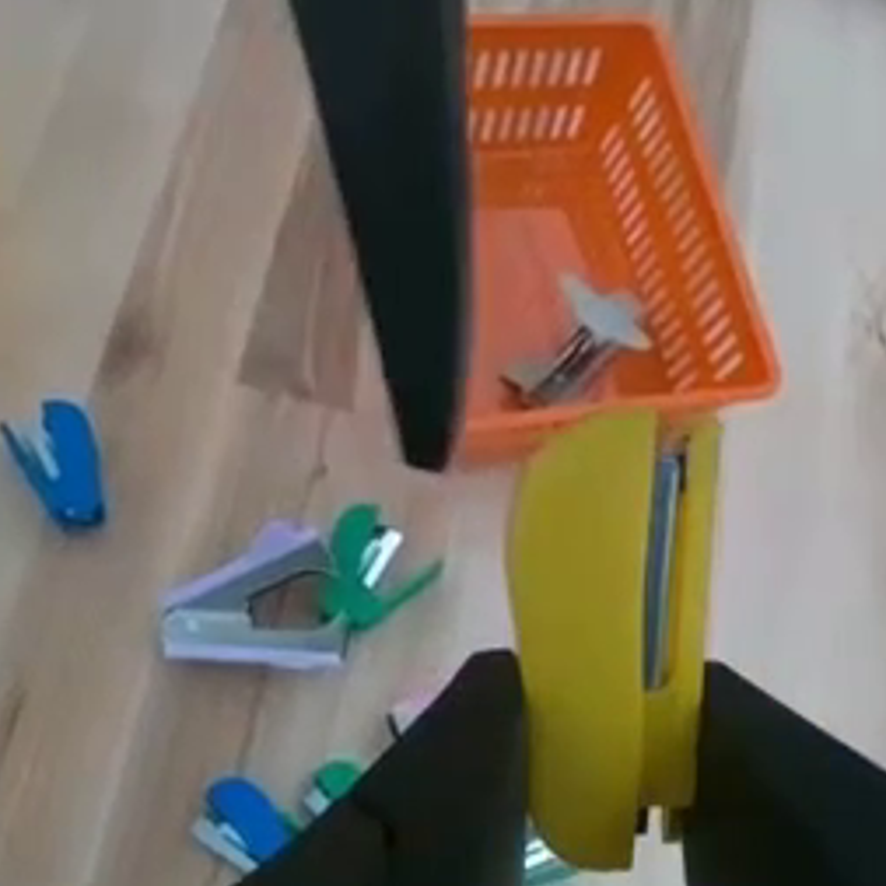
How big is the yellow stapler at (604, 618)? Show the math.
True size ≈ 3.8 cm
Endpoints: (587, 867), (619, 413)
Apparent size = √((619 − 587)² + (867 − 413)²) = 455 px
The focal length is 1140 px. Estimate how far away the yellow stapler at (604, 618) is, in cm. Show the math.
Depth = focal length × true size / apparent size = 1140 × 3.8 / 455 = 9.5 cm
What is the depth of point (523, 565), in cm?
9.4
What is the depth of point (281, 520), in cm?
36.6
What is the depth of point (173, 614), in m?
0.34
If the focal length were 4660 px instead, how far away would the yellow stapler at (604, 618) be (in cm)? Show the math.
Depth = focal length × true size / apparent size = 4660 × 3.8 / 455 = 38.9 cm
